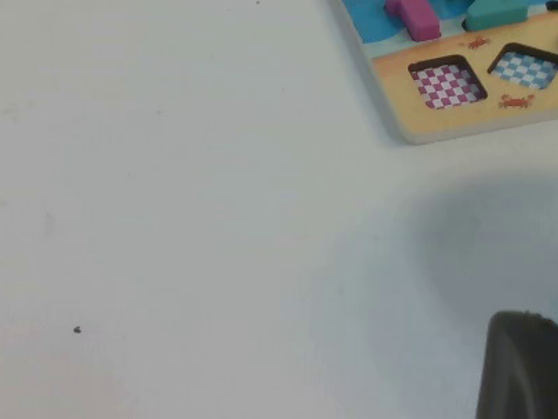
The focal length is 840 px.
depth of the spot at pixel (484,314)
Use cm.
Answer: Looks like 30 cm.
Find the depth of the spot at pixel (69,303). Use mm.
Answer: The spot at pixel (69,303) sits about 329 mm away.
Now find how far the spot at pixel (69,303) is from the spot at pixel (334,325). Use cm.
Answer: 10 cm
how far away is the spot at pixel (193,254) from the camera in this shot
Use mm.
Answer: It's roughly 342 mm from the lens.
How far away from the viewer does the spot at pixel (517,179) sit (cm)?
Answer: Somewhere near 36 cm.
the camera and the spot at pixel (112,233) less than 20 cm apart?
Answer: No
